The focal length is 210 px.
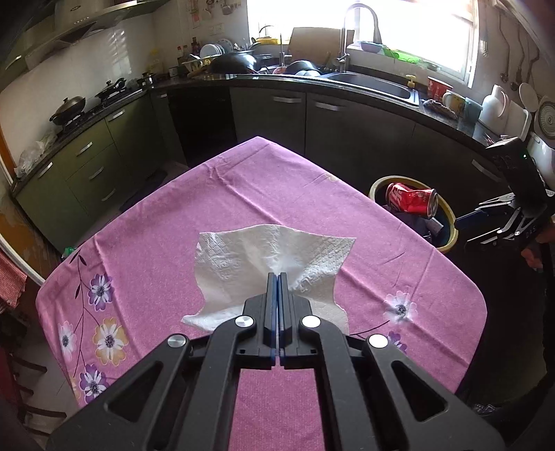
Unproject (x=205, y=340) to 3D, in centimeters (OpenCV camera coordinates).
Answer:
(-2.8, 4.6, 7.4)

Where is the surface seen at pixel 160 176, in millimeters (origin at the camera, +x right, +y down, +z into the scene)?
(-983, -430, 1597)

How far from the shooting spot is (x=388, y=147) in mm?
638

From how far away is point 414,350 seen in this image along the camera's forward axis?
0.183 metres

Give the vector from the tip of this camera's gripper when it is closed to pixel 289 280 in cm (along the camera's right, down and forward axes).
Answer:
(0.9, -0.1, 0.2)

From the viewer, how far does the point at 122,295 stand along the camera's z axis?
24.3 cm

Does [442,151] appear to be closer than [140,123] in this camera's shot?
Yes

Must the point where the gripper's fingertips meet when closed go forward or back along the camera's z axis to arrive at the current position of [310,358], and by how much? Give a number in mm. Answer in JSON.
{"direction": "back", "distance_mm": 65}

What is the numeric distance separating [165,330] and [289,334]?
0.711 ft

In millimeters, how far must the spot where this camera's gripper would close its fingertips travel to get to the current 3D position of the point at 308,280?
22

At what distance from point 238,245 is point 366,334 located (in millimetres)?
182

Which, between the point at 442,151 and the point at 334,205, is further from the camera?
the point at 442,151

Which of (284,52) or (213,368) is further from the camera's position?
(284,52)

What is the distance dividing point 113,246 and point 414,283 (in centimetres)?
47.1

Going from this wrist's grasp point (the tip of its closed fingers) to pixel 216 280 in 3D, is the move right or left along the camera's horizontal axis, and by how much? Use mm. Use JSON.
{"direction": "left", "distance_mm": 39}

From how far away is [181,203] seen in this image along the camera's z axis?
13.76 inches

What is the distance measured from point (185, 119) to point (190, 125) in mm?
64

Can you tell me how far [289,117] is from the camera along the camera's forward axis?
790 mm

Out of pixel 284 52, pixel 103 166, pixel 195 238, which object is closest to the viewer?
pixel 195 238

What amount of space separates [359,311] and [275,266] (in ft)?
0.503

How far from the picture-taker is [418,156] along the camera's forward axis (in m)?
0.581

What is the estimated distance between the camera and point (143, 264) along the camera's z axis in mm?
278

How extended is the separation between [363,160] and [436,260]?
1.878 ft

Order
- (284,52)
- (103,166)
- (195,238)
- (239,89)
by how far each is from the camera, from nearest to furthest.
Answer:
1. (195,238)
2. (239,89)
3. (284,52)
4. (103,166)

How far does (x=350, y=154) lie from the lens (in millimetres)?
754

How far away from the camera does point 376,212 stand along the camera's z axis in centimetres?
32.5

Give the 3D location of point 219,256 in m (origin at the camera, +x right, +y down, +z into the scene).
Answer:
(-0.039, 0.020, 0.143)
